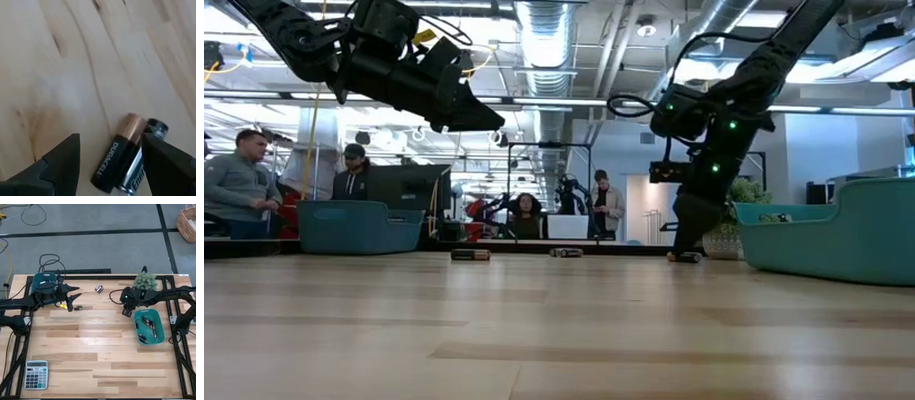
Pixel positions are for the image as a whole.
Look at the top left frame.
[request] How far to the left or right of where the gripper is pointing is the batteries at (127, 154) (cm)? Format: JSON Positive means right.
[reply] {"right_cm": 1.1}
